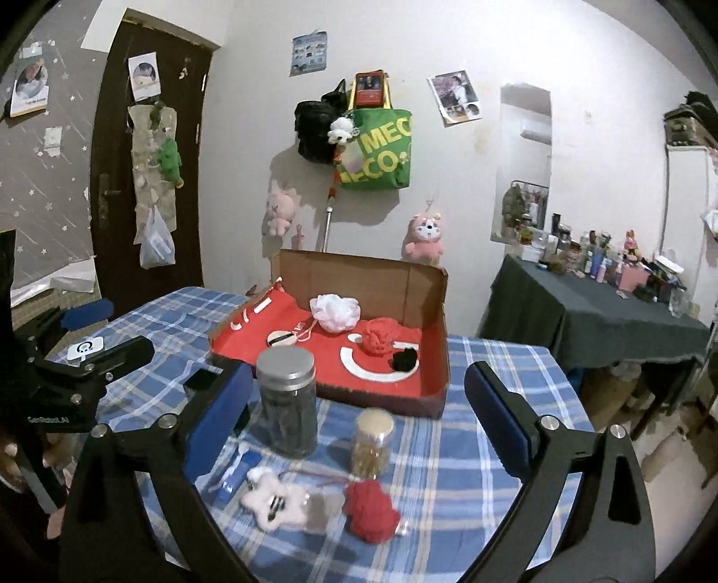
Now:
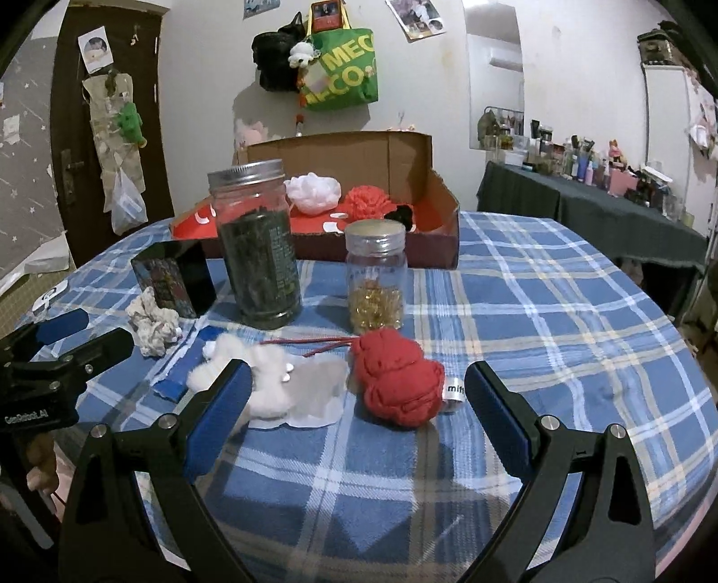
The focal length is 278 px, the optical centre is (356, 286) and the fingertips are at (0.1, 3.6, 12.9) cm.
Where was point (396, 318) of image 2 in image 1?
[382, 469]
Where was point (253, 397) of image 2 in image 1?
[283, 513]
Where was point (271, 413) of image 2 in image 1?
[293, 523]
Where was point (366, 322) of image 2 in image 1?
[361, 470]
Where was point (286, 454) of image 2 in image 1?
[301, 546]
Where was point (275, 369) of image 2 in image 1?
[298, 497]
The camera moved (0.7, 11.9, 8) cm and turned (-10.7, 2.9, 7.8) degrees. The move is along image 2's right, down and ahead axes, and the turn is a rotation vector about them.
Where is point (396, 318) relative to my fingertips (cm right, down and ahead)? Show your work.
Same point in image 1: (382, 469)
Lens distortion: too large to triangulate
Estimated depth ≈ 20.1 cm
Right of the camera = (x - centre x) * depth / focal length = (396 - 356) * 20.1 / 278 = 2.9 cm
Down from the camera = (y - centre y) * depth / focal length = (318 - 286) * 20.1 / 278 = 2.3 cm
Offset = (right, down, depth) - fingertips = (2.9, 2.3, 20.1) - (0.1, 3.6, 12.9) = (2.8, -1.3, 7.2) cm
Between the fingers? no
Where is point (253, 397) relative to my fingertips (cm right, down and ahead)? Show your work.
Same point in image 1: (283, 513)
Lens distortion: too large to triangulate
Estimated depth ≈ 13.7 cm
Right of the camera ≈ -5.7 cm
Down from the camera ≈ 6.1 cm
Offset = (right, down, depth) - fingertips = (-5.7, 6.1, 13.7) - (0.1, 3.6, 12.9) = (-5.8, 2.5, 0.8) cm
Between the fingers? no
